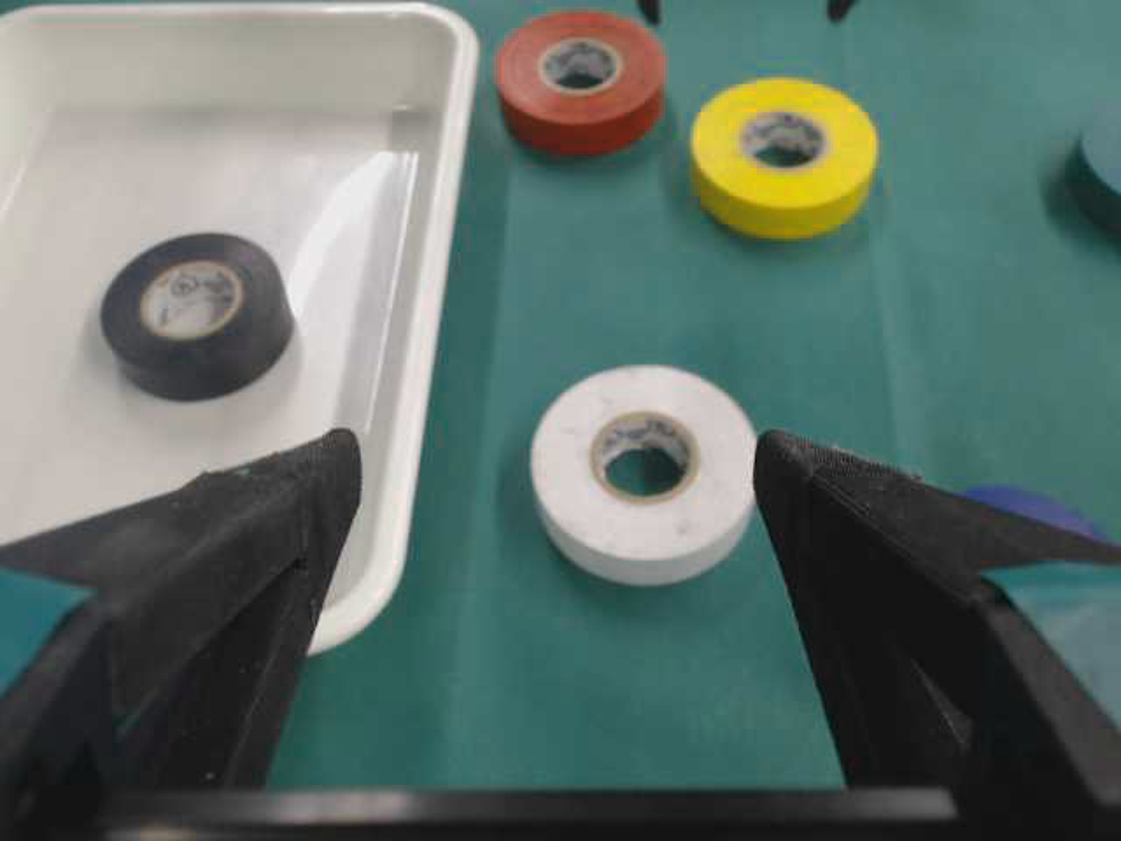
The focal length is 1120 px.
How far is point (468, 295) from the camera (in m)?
0.440
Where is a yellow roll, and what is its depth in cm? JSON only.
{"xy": [783, 148], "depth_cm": 47.2}
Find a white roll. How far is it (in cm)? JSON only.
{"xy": [659, 538], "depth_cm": 35.4}
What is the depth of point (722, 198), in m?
0.441
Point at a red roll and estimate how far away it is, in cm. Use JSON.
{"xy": [582, 74], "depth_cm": 49.4}
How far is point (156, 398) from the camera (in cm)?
41.5
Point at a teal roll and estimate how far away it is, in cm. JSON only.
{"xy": [1095, 162], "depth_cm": 44.0}
